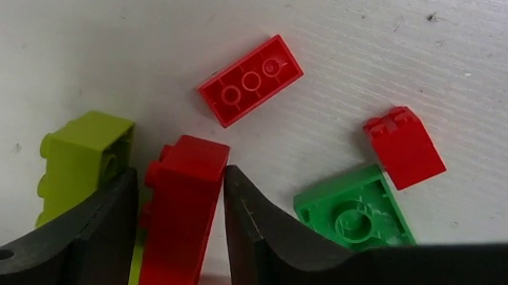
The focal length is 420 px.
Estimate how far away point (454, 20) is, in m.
0.128
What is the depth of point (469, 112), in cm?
13.5
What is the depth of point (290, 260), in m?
0.066
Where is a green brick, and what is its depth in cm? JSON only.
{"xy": [84, 154], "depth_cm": 13.5}
